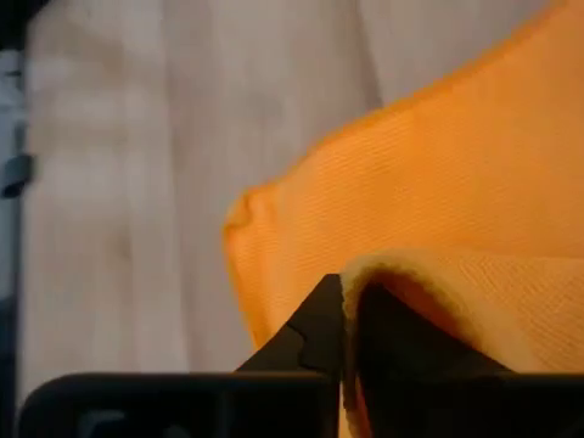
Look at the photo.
For this image, determine the depth of the cloth seen at (504,198).
Approx. 5.3 inches
Operator check: the cloth seen at (504,198) left or right of TCP?
Right
vertical distance from gripper axis to the cloth seen at (504,198) (gripper frame)?
Up by 0.6 inches
